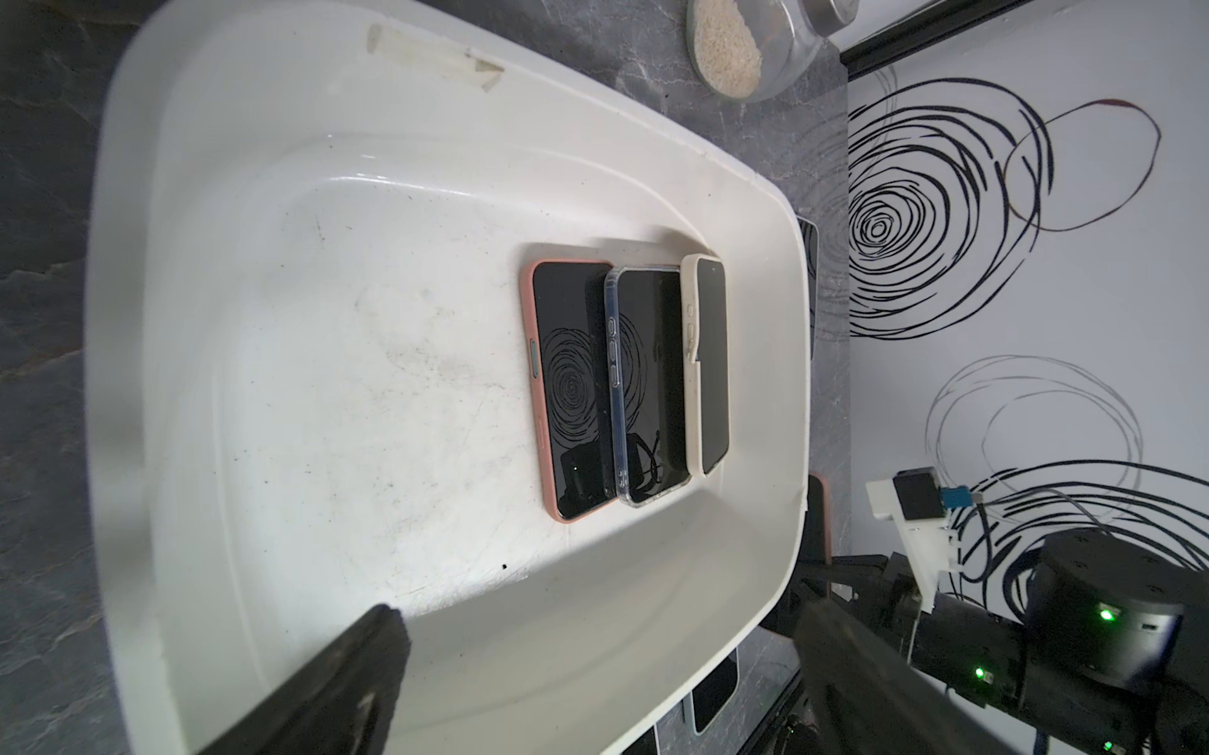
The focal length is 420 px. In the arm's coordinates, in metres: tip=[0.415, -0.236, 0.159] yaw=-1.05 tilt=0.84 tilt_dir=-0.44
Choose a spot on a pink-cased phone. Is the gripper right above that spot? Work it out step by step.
Pink-cased phone: pixel (569, 393)
Where the gripper would land: (395, 488)
Error right in the image ≈ 0.095 m
Error up in the image ≈ 0.040 m
Image right, in the arm's axes = (cos(yaw), sin(yaw)) = (cos(-1.05), sin(-1.05)) = (0.498, -0.867)
Image up, in the arm's axes = (-sin(yaw), cos(yaw)) = (0.867, 0.498)
Move = error right × image right + error up × image up = 0.095 × (0.498, -0.867) + 0.040 × (0.867, 0.498) = (0.082, -0.062) m
New position = tip + move = (0.415, -0.236) + (0.082, -0.062) = (0.497, -0.298) m
Distance to move = √(0.082² + (-0.062)²) = 0.103 m
Lined up (within 0.02 m)? 0.103 ≥ 0.02, so no
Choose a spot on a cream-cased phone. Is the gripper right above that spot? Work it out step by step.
Cream-cased phone: pixel (709, 366)
Where the gripper would land: (395, 488)
Error right in the image ≈ 0.206 m
Error up in the image ≈ 0.055 m
Image right, in the arm's axes = (cos(yaw), sin(yaw)) = (cos(-1.05), sin(-1.05)) = (0.498, -0.867)
Image up, in the arm's axes = (-sin(yaw), cos(yaw)) = (0.867, 0.498)
Move = error right × image right + error up × image up = 0.206 × (0.498, -0.867) + 0.055 × (0.867, 0.498) = (0.150, -0.151) m
New position = tip + move = (0.415, -0.236) + (0.150, -0.151) = (0.565, -0.387) m
Distance to move = √(0.150² + (-0.151)²) = 0.213 m
Lined up (within 0.02 m)? 0.213 ≥ 0.02, so no
